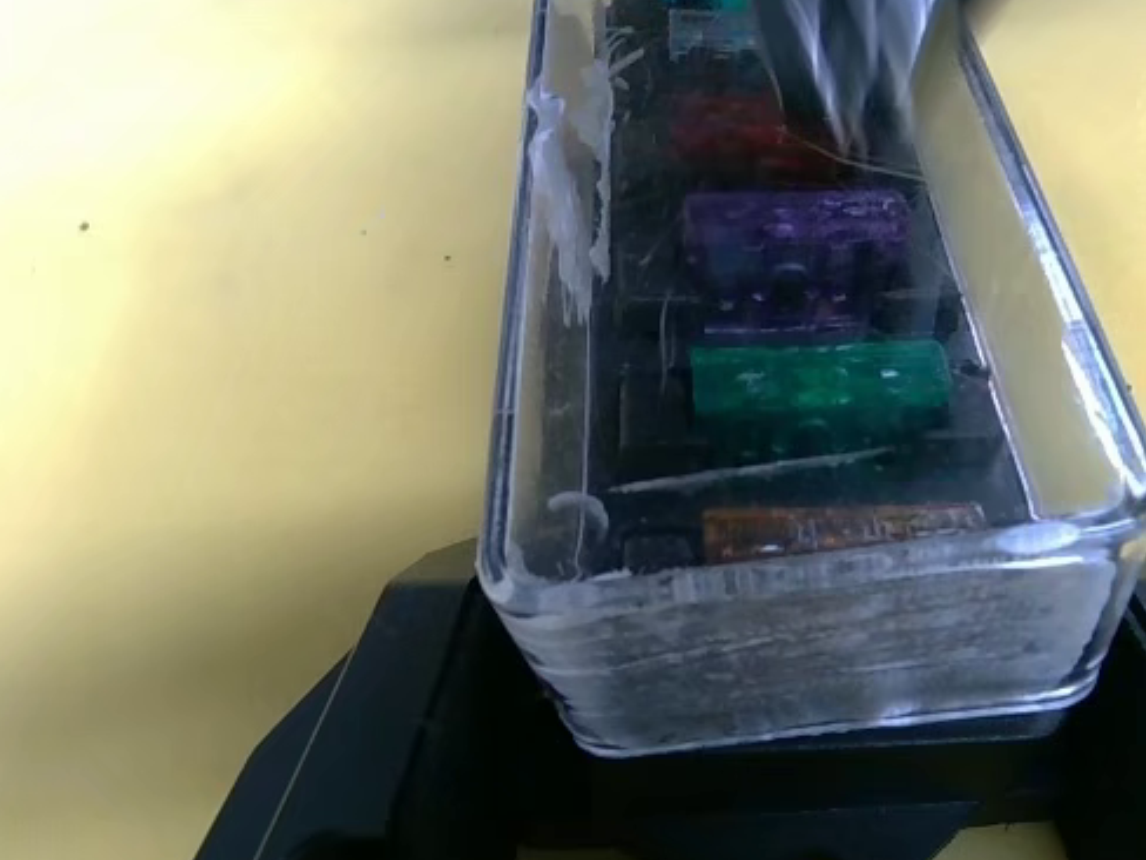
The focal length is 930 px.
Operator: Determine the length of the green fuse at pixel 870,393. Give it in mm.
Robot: End to end, the green fuse at pixel 870,393 spans about 20 mm.
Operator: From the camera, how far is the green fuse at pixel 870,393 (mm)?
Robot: Relative to the camera, the green fuse at pixel 870,393 sits at a depth of 74 mm.
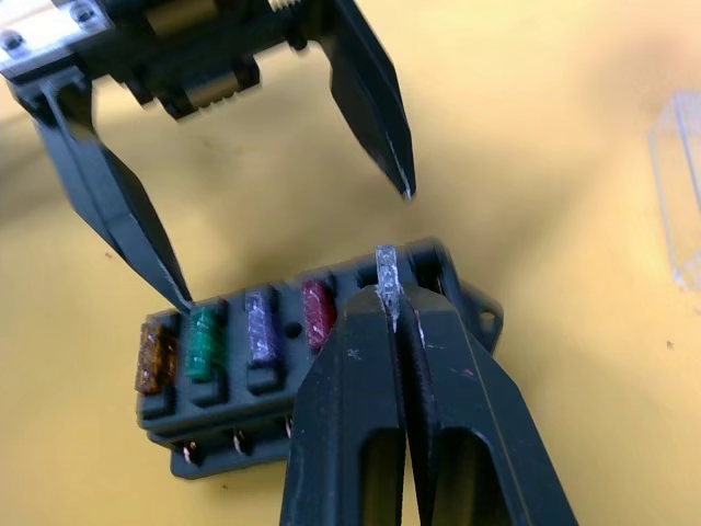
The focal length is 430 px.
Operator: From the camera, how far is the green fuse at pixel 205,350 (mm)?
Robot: Relative to the camera, the green fuse at pixel 205,350 sits at a depth of 116 mm.
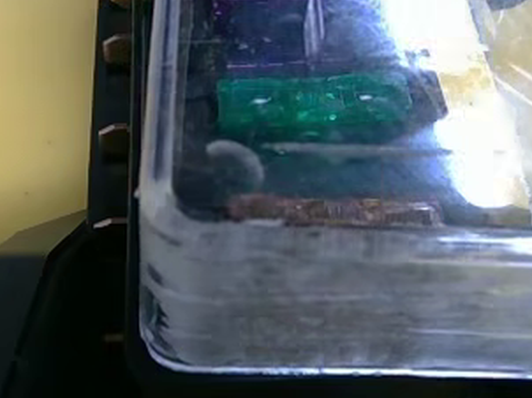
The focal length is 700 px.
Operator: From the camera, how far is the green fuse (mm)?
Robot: Relative to the camera, the green fuse sits at a depth of 61 mm.
